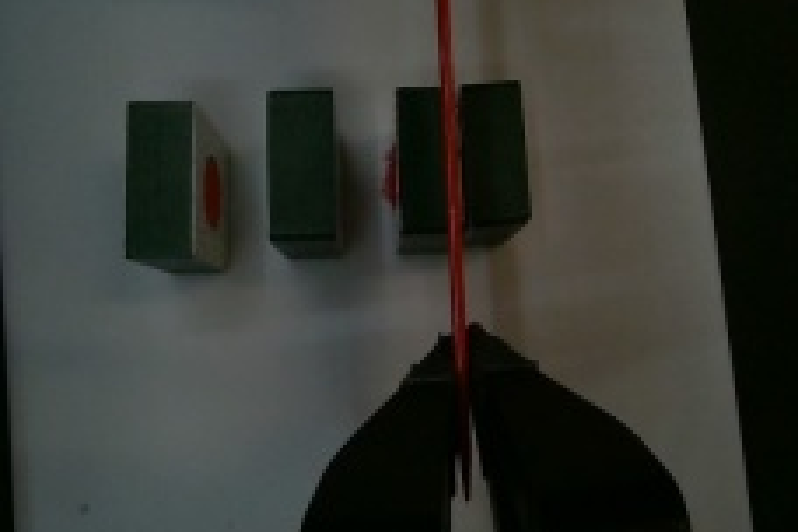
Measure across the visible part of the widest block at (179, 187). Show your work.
Real span ~ 3.1 cm
Edges: (127, 187), (225, 187)
Apparent span = 225 - 127 = 98 px
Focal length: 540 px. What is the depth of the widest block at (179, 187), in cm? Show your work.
Distance = focal length * real span / apparent span = 540 * 3.1 / 98 = 17.1 cm
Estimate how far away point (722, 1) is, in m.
0.219
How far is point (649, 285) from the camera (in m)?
0.205
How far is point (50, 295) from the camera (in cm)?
19.1
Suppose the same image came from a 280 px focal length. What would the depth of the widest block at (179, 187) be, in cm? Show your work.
Distance = focal length * real span / apparent span = 280 * 3.1 / 98 = 8.9 cm
